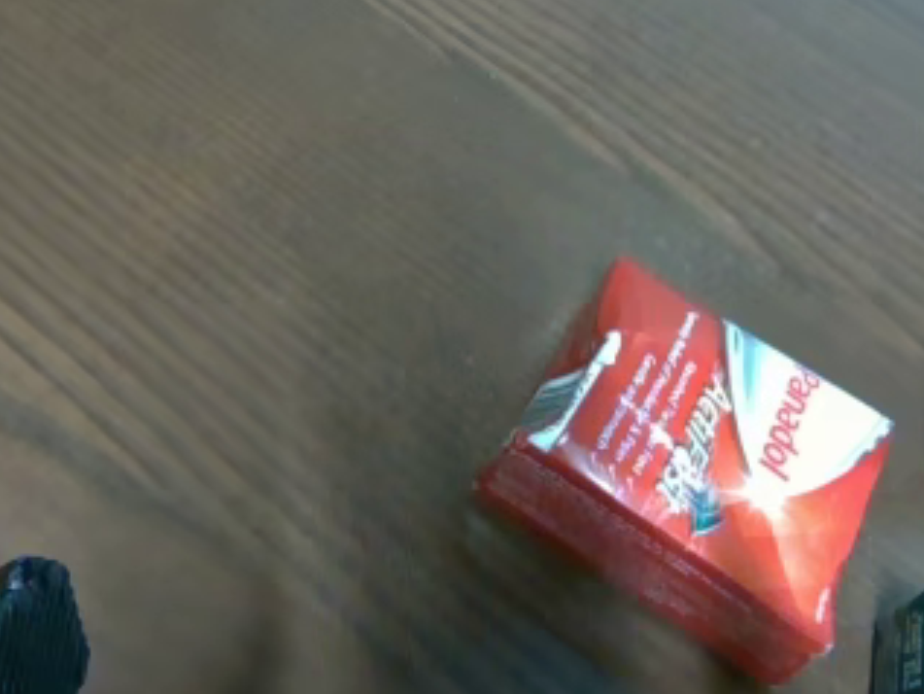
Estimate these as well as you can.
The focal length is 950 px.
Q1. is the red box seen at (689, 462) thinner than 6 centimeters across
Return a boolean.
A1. false

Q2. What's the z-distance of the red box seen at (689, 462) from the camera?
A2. Close to 21.9 centimeters.

